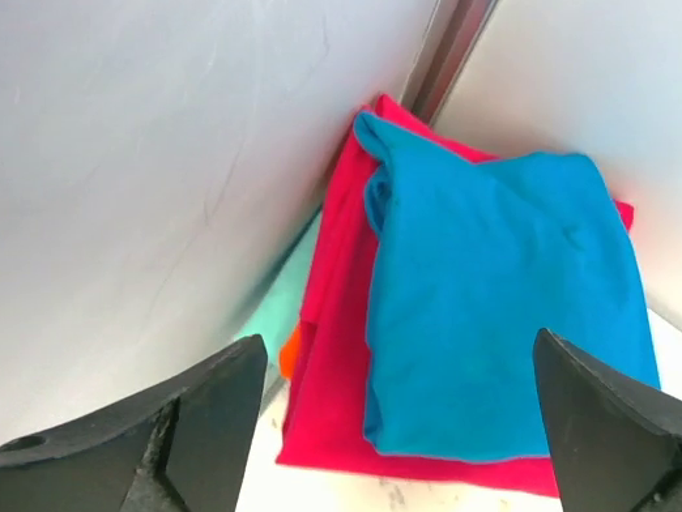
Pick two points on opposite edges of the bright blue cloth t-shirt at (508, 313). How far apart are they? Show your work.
Physical span ≈ 19.4 cm
Edge pixels: (503, 161), (513, 458)
Span in pixels = √((513 - 503)² + (458 - 161)²) = 297 px
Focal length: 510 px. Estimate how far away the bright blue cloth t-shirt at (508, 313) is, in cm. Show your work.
Depth = focal length × physical span / span in pixels = 510 × 19.4 / 297 = 33.3 cm
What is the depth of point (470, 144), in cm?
45.5
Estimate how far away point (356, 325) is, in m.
0.32
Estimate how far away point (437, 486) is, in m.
0.39
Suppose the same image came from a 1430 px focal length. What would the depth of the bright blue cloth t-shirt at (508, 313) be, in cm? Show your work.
Depth = focal length × physical span / span in pixels = 1430 × 19.4 / 297 = 93.4 cm
